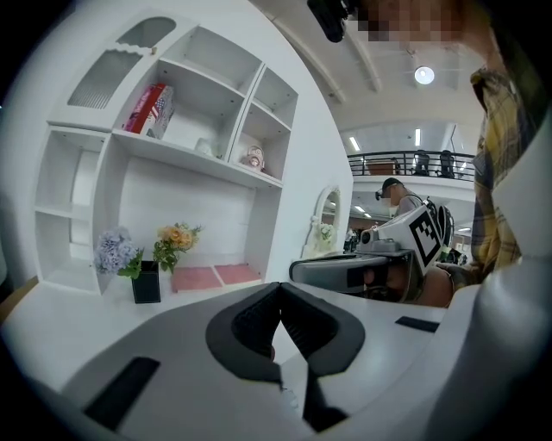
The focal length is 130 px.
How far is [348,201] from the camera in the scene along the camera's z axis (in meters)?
2.046

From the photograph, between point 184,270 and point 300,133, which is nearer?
point 184,270

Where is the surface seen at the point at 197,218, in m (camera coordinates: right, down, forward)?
(-0.401, -0.004, 0.604)

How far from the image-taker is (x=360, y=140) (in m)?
3.568

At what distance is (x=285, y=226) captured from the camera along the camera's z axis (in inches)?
41.30

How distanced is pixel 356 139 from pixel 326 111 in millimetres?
3319

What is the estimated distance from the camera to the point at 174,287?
0.396 meters

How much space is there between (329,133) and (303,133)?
63.5cm

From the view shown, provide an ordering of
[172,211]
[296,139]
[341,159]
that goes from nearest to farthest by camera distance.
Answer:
[172,211]
[296,139]
[341,159]

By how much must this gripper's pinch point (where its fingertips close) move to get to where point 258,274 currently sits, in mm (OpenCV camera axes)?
(-105, 253, 575)

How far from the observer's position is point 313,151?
1203mm

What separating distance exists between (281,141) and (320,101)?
1.299m

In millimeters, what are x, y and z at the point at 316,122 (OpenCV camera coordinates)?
(439, -1058, 1198)

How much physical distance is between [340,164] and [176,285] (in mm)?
2165

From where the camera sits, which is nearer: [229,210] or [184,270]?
[184,270]

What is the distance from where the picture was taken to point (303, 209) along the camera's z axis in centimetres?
118.6

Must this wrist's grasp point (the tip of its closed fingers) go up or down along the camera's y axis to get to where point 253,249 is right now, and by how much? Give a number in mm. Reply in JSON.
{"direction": "down", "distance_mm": 125}

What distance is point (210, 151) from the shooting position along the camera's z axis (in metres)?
0.434

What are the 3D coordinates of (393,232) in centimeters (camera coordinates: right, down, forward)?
(14.8, 1.6, 13.0)

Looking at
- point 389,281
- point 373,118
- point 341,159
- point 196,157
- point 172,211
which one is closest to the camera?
point 389,281

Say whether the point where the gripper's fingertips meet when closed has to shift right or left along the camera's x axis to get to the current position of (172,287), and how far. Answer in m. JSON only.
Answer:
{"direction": "left", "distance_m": 0.411}

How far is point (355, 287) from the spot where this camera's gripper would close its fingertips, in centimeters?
7.4

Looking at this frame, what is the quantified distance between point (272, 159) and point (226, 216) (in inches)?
16.37

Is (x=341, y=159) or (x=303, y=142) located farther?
(x=341, y=159)

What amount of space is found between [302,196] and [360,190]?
349.0 centimetres

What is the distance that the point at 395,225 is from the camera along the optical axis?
0.424 feet

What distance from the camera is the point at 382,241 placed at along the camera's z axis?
13.5 centimetres
